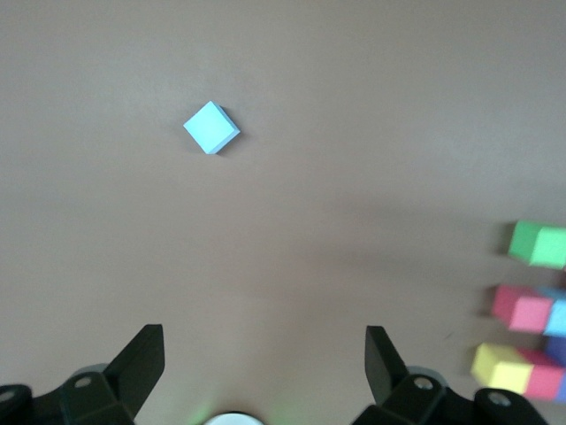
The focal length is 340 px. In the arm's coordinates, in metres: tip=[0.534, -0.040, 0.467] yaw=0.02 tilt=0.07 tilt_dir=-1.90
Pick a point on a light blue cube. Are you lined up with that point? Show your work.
Light blue cube: at (210, 127)
Spot straight below the gripper: (286, 209)
Gap right in the picture ≈ -0.118 m
Gap up in the picture ≈ 0.142 m
Picture right, in the arm's axes = (cos(yaw), sin(yaw)) = (cos(0.02), sin(0.02)) = (1.000, 0.020)
Picture up, in the arm's axes = (-sin(yaw), cos(yaw)) = (-0.020, 1.000)
Move = gap right × picture right + gap up × picture up = -0.118 × (1.000, 0.020) + 0.142 × (-0.020, 1.000) = (-0.121, 0.140) m
Target = tip + move = (0.534, -0.040) + (-0.121, 0.140) = (0.413, 0.100) m
Length of the move = √((-0.121)² + 0.140²) = 0.185 m
Lined up (within 0.02 m)? 0.185 ≥ 0.02, so no
